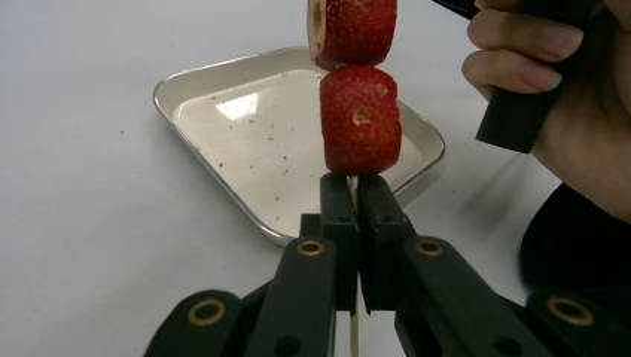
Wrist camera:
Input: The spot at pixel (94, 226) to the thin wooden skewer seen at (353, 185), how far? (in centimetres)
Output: 12.5
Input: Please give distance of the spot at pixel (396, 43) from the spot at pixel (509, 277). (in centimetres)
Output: 28.4
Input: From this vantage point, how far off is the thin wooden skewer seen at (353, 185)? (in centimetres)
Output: 9.9
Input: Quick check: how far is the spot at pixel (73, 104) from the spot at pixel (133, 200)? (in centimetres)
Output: 8.7
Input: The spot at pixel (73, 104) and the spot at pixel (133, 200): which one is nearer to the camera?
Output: spot at pixel (133, 200)
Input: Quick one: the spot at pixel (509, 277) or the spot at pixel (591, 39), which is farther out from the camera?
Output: spot at pixel (509, 277)
